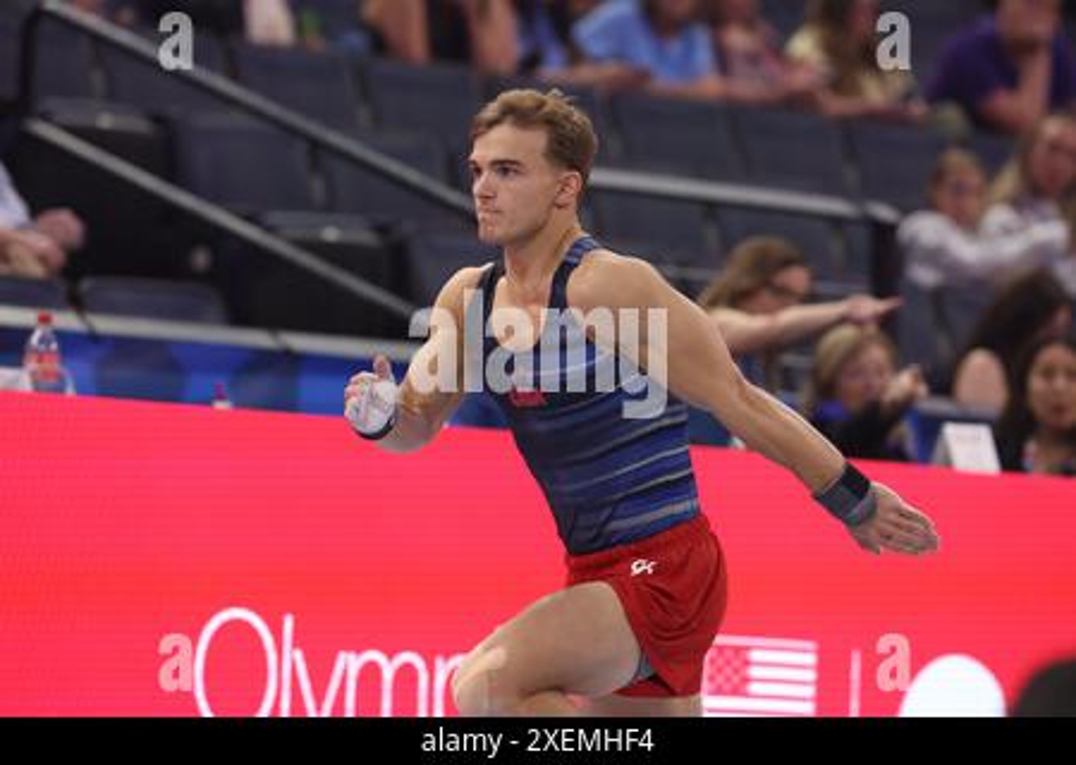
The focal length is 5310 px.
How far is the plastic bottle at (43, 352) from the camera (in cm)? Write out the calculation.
Endpoints: (38, 311), (59, 393)
Actual span ≈ 21.7 cm
Apparent span = √((59 − 38)² + (393 − 311)²) = 85 px
Depth = focal length × actual span ÷ apparent span = 5310 × 21.7 ÷ 85 = 1355.6 cm
